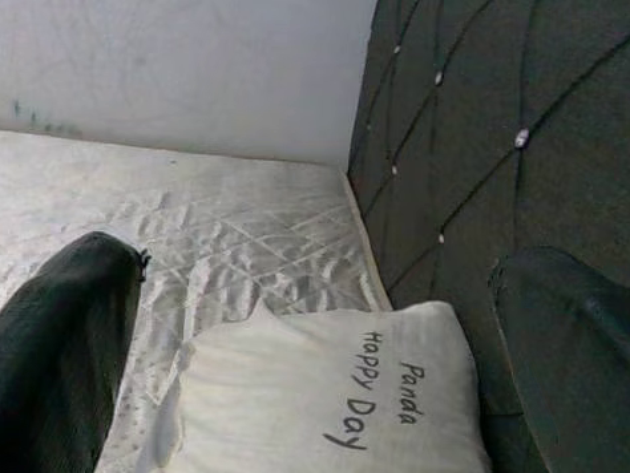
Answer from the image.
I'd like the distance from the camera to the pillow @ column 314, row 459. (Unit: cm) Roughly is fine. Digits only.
39
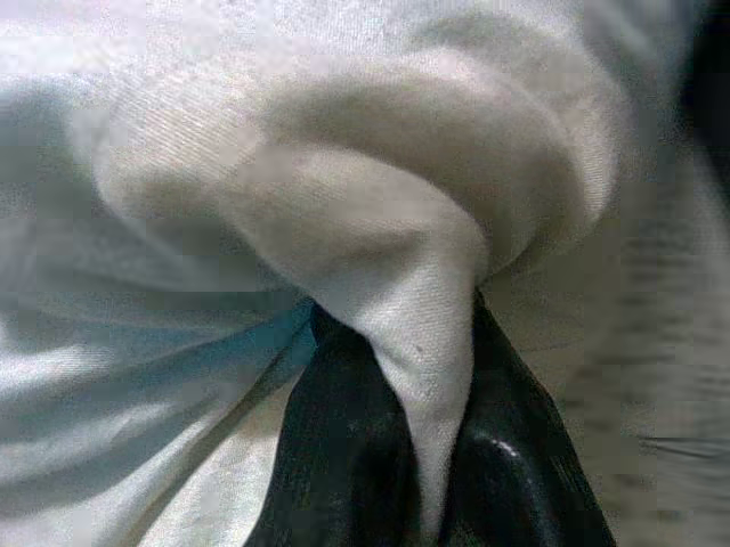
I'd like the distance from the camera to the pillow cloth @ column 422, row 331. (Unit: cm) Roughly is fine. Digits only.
6
